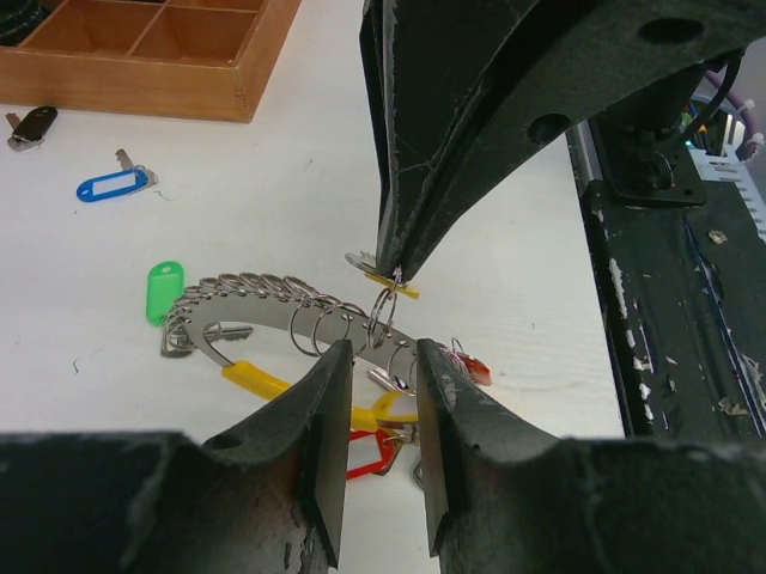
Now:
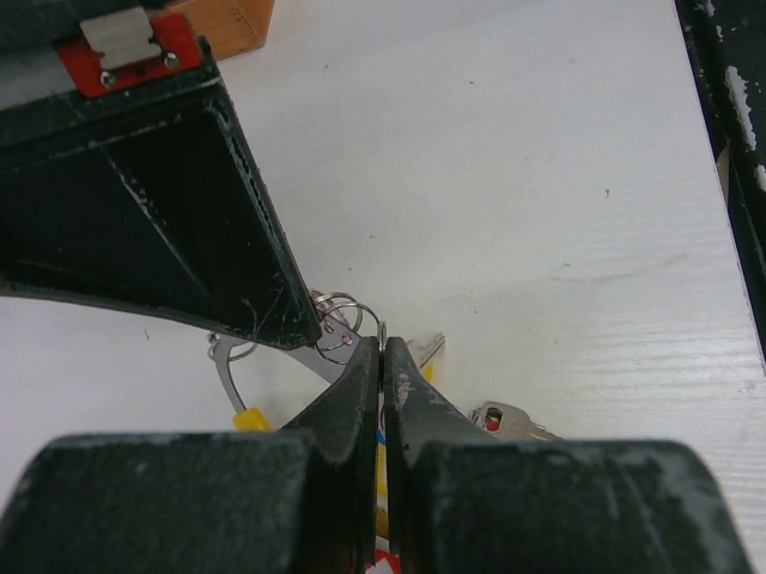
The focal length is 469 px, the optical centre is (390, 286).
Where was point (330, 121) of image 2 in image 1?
[311, 209]
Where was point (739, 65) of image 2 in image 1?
[617, 259]
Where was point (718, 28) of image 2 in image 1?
[605, 231]
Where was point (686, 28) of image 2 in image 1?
[585, 223]
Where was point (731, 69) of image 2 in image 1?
[613, 261]
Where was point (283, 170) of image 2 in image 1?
[258, 239]
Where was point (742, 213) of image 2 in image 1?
[618, 360]
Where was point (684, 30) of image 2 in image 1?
[584, 224]
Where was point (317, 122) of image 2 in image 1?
[298, 206]
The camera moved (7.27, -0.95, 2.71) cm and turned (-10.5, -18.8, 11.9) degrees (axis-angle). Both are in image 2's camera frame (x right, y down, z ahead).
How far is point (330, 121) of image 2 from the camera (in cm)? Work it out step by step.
Same point in image 1: (311, 209)
Lens distortion: small
Corrected for the turn = (311, 209) rotated by (10.5, 18.8, -11.9) degrees = (441, 120)
Parallax in x = 441 − 330 = 111 px
Pixels from centre = 441 − 390 = 51 px
Depth = (focal length × move right − pixels from centre × move ahead) / parallax = (469 × 7.27 − 51 × 2.71) / 111 = (3409.63 − 138.21) / 111 = 3271.42 / 111 = 29.5 cm
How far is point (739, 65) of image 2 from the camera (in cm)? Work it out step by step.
Same point in image 1: (617, 259)
Lens distortion: small
Corrected for the turn = (617, 259) rotated by (10.5, 18.8, -11.9) degrees = (844, 70)
Parallax in x = 844 − 739 = 105 px
Pixels from centre = 844 − 390 = 454 px
Depth = (focal length × move right − pixels from centre × move ahead) / parallax = (469 × 7.27 − 454 × 2.71) / 105 = (3409.63 − 1230.34) / 105 = 2179.29 / 105 = 20.8 cm
